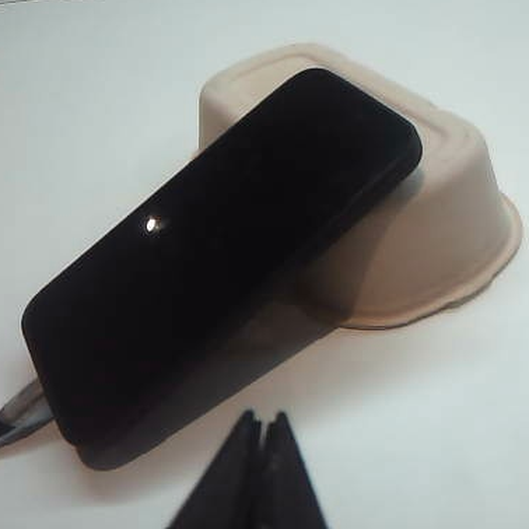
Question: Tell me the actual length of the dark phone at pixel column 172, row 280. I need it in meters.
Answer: 0.165 metres

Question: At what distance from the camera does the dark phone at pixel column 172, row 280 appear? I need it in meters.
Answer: 0.238 metres

